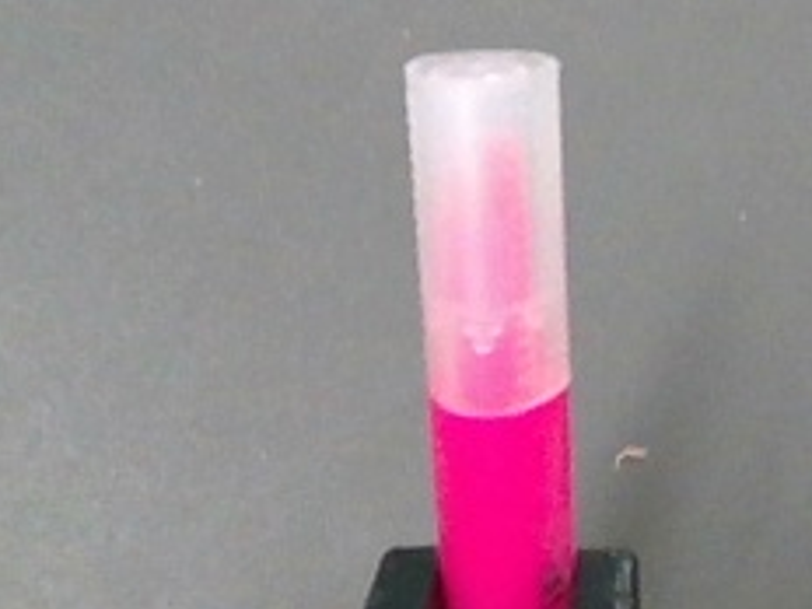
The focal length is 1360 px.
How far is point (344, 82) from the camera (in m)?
0.35
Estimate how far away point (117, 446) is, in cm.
31.2
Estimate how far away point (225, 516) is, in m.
0.31
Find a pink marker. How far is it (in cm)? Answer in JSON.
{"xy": [484, 110], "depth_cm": 13.1}
